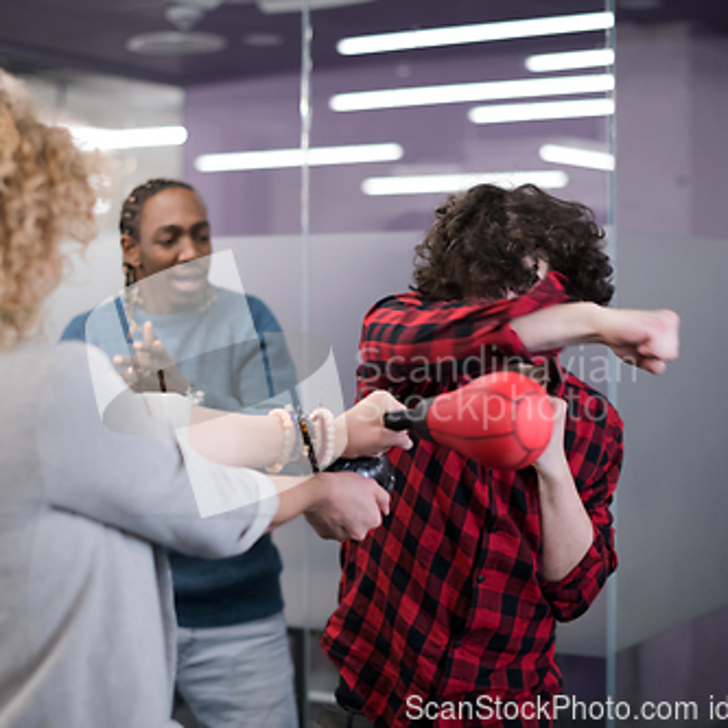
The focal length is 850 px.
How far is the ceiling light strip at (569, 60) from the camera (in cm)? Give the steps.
Opposite edges: (524, 65), (614, 56)
Real size ≈ 25.7 cm
Size in the image = √((614 − 524)² + (65 − 56)²) = 90 px
Distance from the camera = focal length × real size ÷ size in the image = 850 × 25.7 ÷ 90 = 242.7 cm
